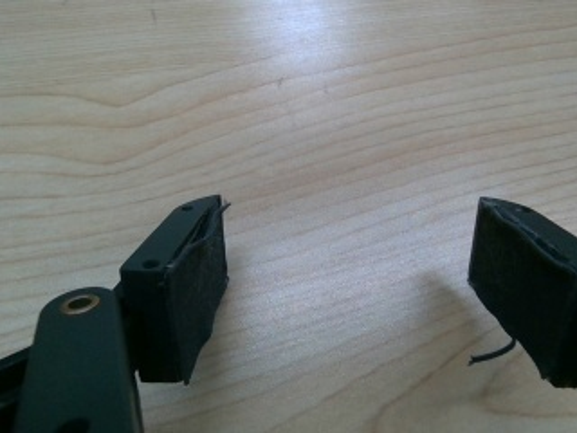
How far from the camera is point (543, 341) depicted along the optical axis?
68 mm

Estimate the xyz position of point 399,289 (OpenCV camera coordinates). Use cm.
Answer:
(3.2, 2.1, 11.0)

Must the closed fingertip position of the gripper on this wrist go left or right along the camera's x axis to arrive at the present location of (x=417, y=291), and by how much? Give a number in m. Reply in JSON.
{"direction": "right", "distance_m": 0.021}

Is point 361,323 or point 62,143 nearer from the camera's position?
point 361,323

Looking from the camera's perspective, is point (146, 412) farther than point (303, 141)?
No

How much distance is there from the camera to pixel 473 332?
104 millimetres

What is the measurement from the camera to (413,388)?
0.321 feet

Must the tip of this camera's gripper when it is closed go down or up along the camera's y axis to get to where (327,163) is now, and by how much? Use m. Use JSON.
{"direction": "up", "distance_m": 0.025}

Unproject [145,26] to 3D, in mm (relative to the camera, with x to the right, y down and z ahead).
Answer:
(-58, -77, 161)

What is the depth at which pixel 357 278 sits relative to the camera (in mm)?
112

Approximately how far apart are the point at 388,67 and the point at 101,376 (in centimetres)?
14.2

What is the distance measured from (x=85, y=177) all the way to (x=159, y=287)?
8.0cm

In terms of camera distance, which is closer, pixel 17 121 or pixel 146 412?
pixel 146 412

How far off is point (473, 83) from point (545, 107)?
2.8 cm

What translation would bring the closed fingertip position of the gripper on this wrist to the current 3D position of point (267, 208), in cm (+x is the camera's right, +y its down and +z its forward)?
(-2.2, -1.0, 1.0)

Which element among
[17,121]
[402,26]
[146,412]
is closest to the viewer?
[146,412]

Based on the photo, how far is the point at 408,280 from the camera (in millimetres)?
111

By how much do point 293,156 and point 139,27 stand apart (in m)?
0.088

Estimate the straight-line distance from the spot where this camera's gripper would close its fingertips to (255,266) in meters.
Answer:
0.026

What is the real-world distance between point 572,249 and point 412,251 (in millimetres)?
52

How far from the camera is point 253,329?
0.106m

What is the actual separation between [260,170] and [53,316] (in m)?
0.078

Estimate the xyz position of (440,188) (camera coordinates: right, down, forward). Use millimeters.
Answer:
(50, -9, 126)

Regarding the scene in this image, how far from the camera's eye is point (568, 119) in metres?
0.140

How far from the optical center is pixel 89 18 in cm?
16.3

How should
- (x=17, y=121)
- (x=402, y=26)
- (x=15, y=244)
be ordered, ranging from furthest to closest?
(x=402, y=26) > (x=17, y=121) > (x=15, y=244)

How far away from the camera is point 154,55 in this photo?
0.154m
